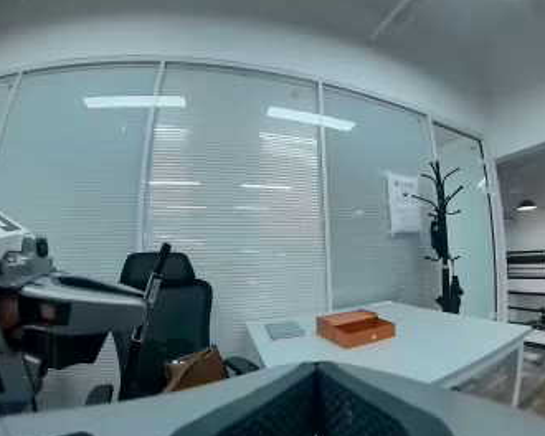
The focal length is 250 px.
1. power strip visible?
nope
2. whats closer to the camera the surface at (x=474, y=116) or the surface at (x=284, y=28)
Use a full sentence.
In this photo, of the surface at (x=474, y=116) and the surface at (x=284, y=28), the one closer to the camera is the surface at (x=284, y=28).
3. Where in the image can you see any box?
(x=354, y=326)
